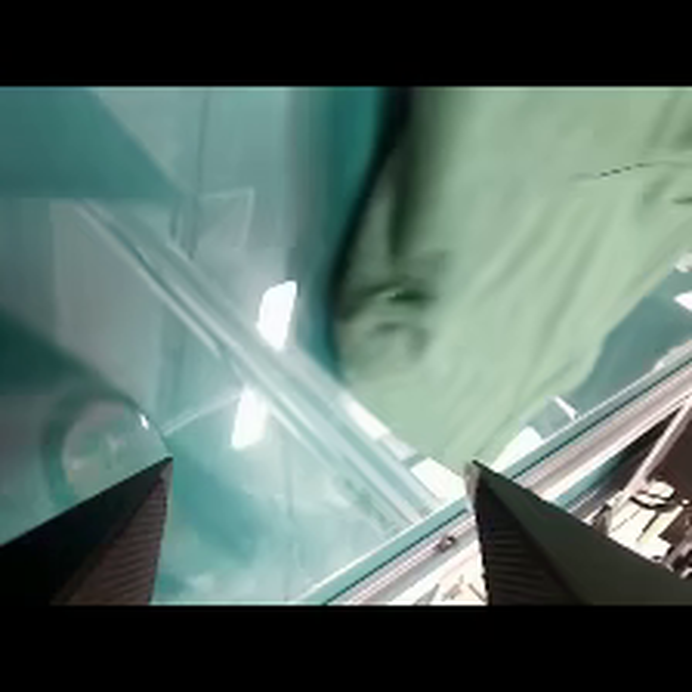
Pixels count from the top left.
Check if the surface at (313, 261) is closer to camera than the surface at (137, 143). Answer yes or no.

no

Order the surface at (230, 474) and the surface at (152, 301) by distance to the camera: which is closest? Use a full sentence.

Between the surface at (230, 474) and the surface at (152, 301), the one that comes first in depth is the surface at (152, 301).

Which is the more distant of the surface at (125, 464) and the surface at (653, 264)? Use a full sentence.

Between the surface at (125, 464) and the surface at (653, 264), the more distant from the lens is the surface at (653, 264).

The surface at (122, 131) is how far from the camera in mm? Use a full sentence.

Measured from the camera, the surface at (122, 131) is 145 mm away.

